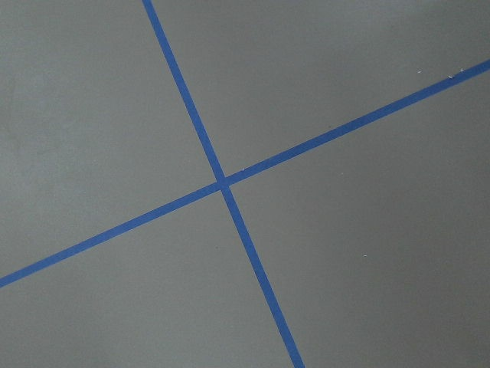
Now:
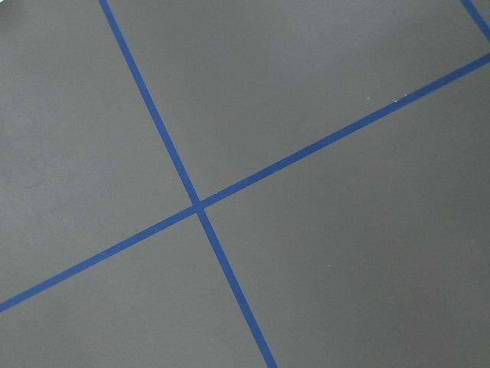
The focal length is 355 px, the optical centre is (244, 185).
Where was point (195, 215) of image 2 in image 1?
[219, 192]
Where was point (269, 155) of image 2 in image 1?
[304, 130]
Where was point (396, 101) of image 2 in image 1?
[451, 77]
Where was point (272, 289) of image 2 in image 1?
[299, 276]
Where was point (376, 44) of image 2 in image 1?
[431, 11]
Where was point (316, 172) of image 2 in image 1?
[355, 152]
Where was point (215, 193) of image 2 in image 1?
[242, 169]
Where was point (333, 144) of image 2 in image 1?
[376, 122]
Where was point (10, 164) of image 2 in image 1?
[21, 127]
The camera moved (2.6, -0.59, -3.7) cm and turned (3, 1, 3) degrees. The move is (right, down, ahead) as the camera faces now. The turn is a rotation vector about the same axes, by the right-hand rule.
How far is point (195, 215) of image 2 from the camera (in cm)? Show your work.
Match in image 1: (219, 192)
Lens distortion: small
With the camera's turn undone = (219, 192) rotated by (-3, -1, -3) degrees = (214, 212)
Shift in x = 214 - 195 = 19 px
Pixels from centre = 214 - 244 = -30 px
Depth = (focal length * move right - pixels from centre * move ahead) / shift = (355 * 2.6 - (-30) * (-3.7)) / 19 = (923 - 111) / 19 = 812 / 19 = 42.7 cm
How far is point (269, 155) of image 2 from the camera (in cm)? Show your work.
Match in image 1: (304, 130)
Lens distortion: small
With the camera's turn undone = (304, 130) rotated by (-3, -1, -3) degrees = (295, 146)
Shift in x = 295 - 269 = 26 px
Pixels from centre = 295 - 244 = 51 px
Depth = (focal length * move right - pixels from centre * move ahead) / shift = (355 * 2.6 - 51 * (-3.7)) / 26 = (923 - (-188.7)) / 26 = 1111.7 / 26 = 42.8 cm
